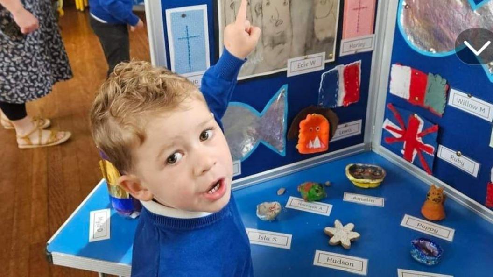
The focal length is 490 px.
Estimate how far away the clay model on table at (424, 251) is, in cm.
95.5
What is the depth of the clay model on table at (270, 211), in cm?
109.2
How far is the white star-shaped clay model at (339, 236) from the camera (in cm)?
101.7
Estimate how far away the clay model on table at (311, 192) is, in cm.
113.5
